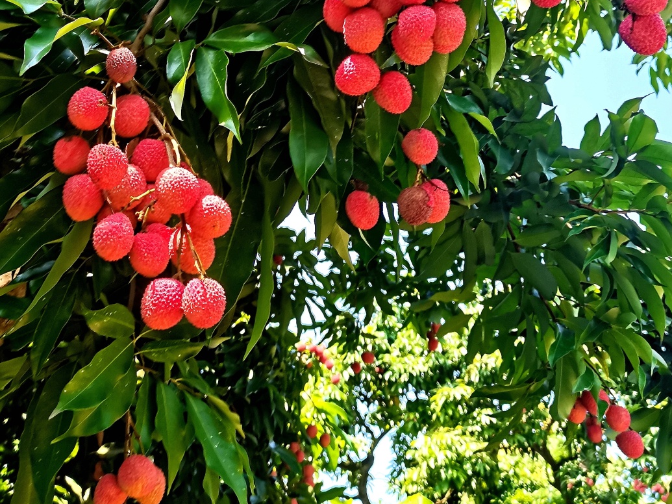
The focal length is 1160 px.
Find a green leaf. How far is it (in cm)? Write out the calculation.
Location: (215, 87)
Opposite edges: (203, 47), (238, 141)
Size in pixels = √((238 − 203)² + (141 − 47)²) = 100 px
Physical size ≈ 7.2 cm
Depth = focal length × physical size ÷ size in pixels = 1160 × 7.2 ÷ 100 = 83.5 cm
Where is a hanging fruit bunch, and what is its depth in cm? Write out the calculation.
Location: (143, 197)
Opposite edges: (91, 87), (203, 326)
Size in pixels = √((203 − 91)² + (326 − 87)²) = 264 px
Physical size ≈ 19.7 cm
Depth = focal length × physical size ÷ size in pixels = 1160 × 19.7 ÷ 264 = 86.6 cm
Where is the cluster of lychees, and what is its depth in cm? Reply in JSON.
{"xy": [411, 38], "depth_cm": 81.7}
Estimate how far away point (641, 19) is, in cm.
93.6
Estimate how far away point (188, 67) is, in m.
0.84
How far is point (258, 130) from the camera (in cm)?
99.7
